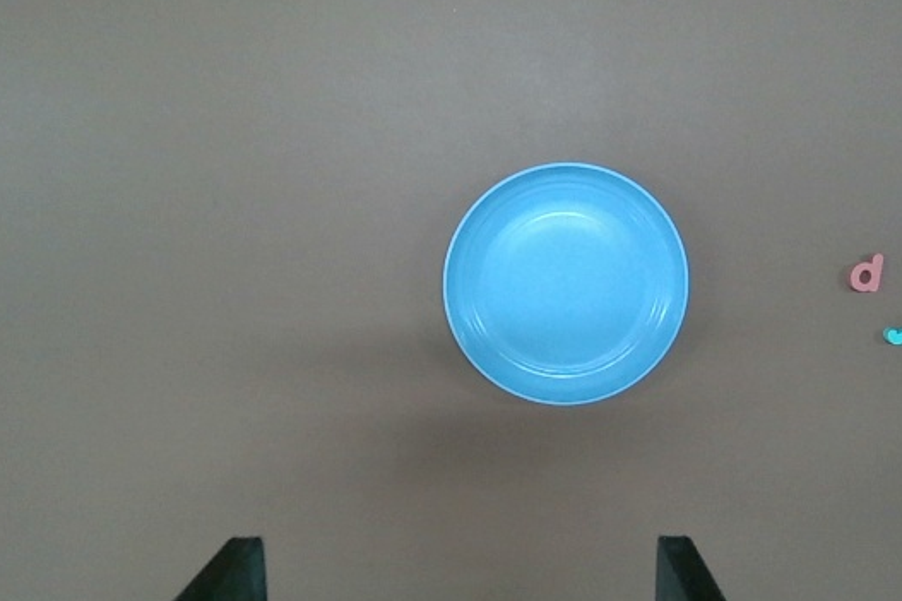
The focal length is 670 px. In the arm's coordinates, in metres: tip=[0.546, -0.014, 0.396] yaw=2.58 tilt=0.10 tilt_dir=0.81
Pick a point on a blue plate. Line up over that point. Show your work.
Blue plate: pixel (565, 285)
Going straight down, the gripper lands at: (502, 286)
Error right in the image ~ 0.052 m
Error up in the image ~ 0.000 m
Image right, in the arm's axes = (cos(yaw), sin(yaw)) = (cos(2.58), sin(2.58)) = (-0.846, 0.533)
Image up, in the arm's axes = (-sin(yaw), cos(yaw)) = (-0.533, -0.846)
Move = error right * image right + error up * image up = 0.052 * (-0.846, 0.533) + 0.000 * (-0.533, -0.846) = (-0.044, 0.028) m
Target = tip + move = (0.546, -0.014) + (-0.044, 0.028) = (0.502, 0.014) m
Distance to move = sqrt((-0.044)**2 + 0.028**2) = 0.052 m
Lined up already (within 0.02 m)? 0.052 >= 0.02, so no
